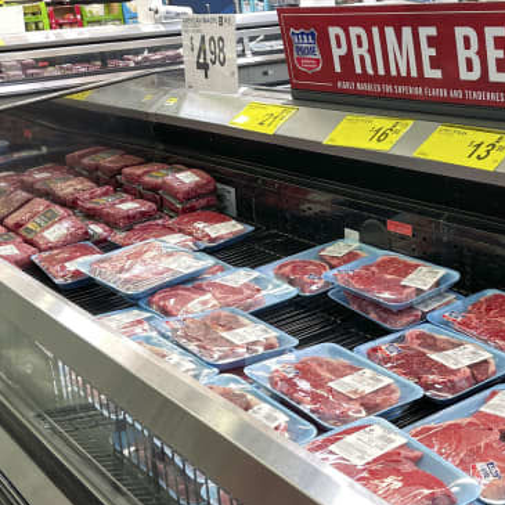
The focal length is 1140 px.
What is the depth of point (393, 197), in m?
1.98
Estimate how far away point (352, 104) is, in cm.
192.7
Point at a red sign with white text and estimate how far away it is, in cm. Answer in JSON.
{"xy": [450, 54], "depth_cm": 167.9}
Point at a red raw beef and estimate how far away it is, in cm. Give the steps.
Position in the image: (325, 397)
Edge pixels: (271, 374), (392, 406)
Apparent span = √((392 − 271)² + (406 − 374)²) = 125 px
Physical span ≈ 17.6 cm
Depth = focal length × physical span / apparent span = 1140 × 17.6 / 125 = 160.5 cm
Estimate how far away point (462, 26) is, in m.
1.61
